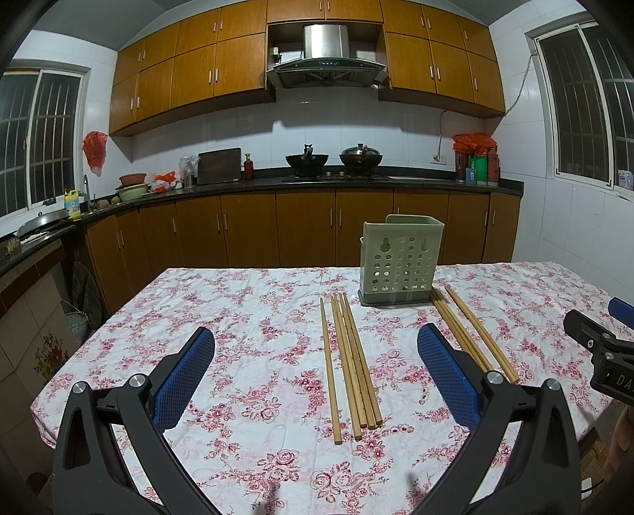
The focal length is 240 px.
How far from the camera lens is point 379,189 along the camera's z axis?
1.48 m

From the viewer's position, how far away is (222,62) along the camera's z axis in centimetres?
131.9

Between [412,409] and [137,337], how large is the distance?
399mm

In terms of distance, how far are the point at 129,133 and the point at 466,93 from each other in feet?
10.14

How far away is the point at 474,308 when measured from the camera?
369 mm

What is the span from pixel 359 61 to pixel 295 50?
74.7cm

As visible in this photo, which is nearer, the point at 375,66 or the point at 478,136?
the point at 375,66

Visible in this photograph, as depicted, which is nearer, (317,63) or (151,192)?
(317,63)

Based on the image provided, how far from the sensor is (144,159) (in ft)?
6.30

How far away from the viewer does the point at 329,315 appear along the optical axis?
0.38 metres

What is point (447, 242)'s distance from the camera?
5.218 ft

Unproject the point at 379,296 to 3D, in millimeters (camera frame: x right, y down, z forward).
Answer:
(106, 66, 402)

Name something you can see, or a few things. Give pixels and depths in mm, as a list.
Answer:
- pale green perforated utensil holder (400,260): 374 mm
- floral tablecloth (246,317): 377 mm
- dark counter (357,182): 1463 mm

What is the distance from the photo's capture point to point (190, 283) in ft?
1.60

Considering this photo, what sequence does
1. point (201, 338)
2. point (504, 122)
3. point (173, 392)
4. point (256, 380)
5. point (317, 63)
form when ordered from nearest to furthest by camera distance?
point (173, 392) → point (201, 338) → point (256, 380) → point (317, 63) → point (504, 122)

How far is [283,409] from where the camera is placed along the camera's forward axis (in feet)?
0.70

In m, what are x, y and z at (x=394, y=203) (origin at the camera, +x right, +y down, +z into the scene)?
(0.504, -0.349, 1.507)

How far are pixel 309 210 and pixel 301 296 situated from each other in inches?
45.34
